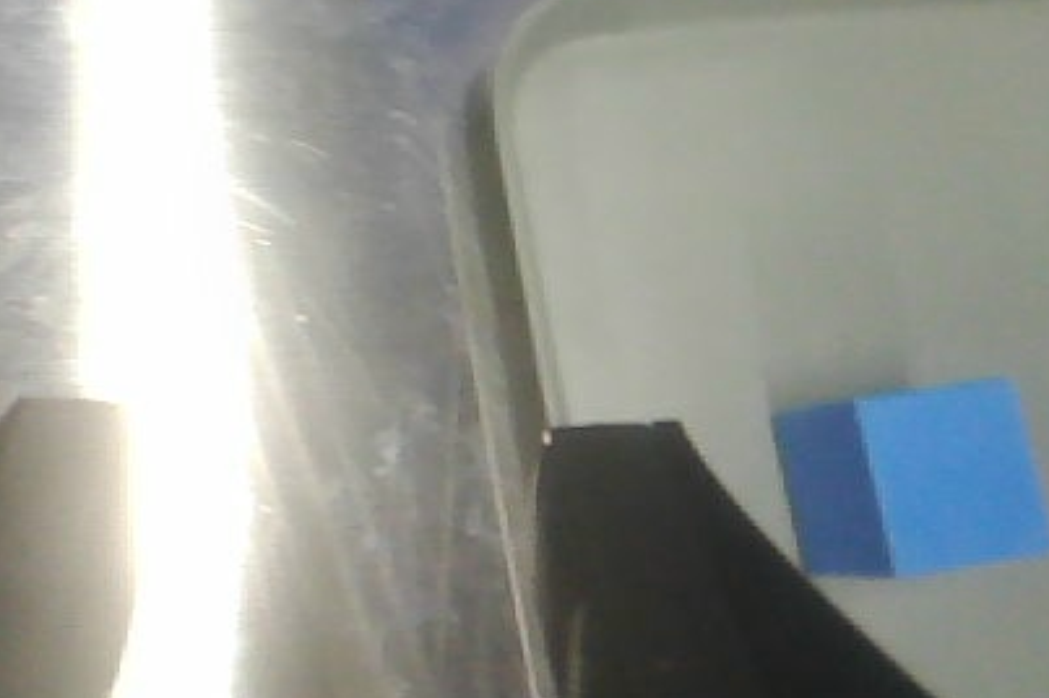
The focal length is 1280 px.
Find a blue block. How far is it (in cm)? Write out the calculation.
Pixel: (912, 483)
Opposite edges: (899, 390), (927, 570)
Apparent size = √((927 - 899)² + (570 - 390)²) = 182 px
Real size ≈ 3.4 cm
Depth = focal length · real size / apparent size = 1280 · 3.4 / 182 = 23.9 cm
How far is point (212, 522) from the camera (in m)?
0.270
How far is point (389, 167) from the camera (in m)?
0.295
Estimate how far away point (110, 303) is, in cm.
27.6
